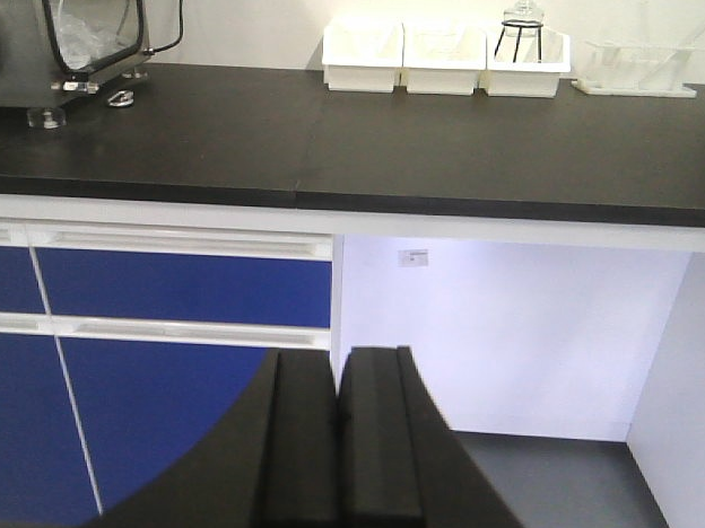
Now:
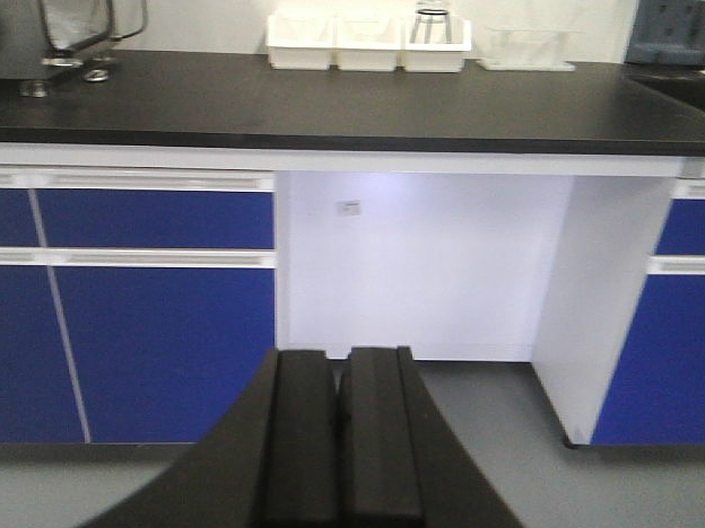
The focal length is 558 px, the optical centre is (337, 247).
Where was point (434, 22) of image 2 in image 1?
[523, 35]
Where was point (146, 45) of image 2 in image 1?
[183, 58]
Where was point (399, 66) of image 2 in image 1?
[479, 87]
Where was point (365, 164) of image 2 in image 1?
[453, 231]
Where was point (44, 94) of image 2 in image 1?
[55, 124]
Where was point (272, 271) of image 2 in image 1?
[327, 353]
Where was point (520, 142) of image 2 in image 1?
[669, 210]
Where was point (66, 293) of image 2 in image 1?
[75, 368]
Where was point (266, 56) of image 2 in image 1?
[320, 74]
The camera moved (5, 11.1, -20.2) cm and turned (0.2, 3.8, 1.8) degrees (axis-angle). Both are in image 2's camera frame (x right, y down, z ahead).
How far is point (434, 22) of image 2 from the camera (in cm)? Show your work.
In image 1: (523, 35)
Lens distortion: small
With the camera's turn undone = (523, 35) rotated by (-0.2, -3.8, -1.8) degrees = (476, 36)
Disparity in x = 476 - 434 = 42 px
Pixels from centre = 476 - 337 = 139 px
Depth = (focal length × move right - pixels from centre × move ahead) / disparity = (558 × 5 - 139 × (-20.2)) / 42 = (2790 - (-2807.8)) / 42 = 5597.8 / 42 = 133.3 cm
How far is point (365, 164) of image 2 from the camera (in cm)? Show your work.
In image 1: (453, 231)
Lens distortion: small
With the camera's turn undone = (453, 231) rotated by (-0.2, -3.8, -1.8) degrees = (414, 230)
Disparity in y = 230 - 164 = 66 px
Pixels from centre = 230 - 247 = -17 px
Depth = (focal length × move down - pixels from centre × move ahead) / disparity = (558 × 11.1 - (-17) × (-20.2)) / 66 = (6193.8 - 343.4) / 66 = 5850.4 / 66 = 88.6 cm
